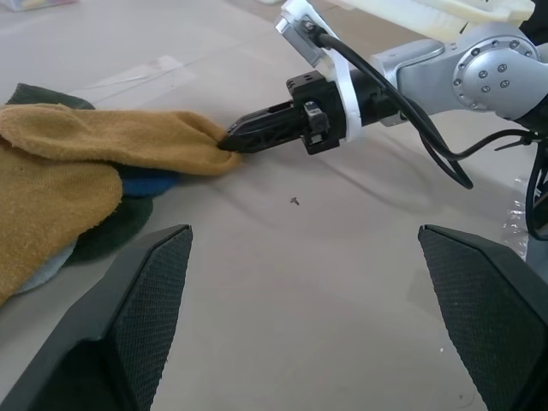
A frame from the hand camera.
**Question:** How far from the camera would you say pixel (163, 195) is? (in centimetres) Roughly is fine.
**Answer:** About 25 cm

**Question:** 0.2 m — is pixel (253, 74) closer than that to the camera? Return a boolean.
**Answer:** False

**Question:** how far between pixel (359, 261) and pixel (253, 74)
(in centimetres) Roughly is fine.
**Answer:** About 26 cm

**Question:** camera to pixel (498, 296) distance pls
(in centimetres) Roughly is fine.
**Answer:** About 7 cm

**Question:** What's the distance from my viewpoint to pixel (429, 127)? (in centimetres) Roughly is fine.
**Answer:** About 24 cm

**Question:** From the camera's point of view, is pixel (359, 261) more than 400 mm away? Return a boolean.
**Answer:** False

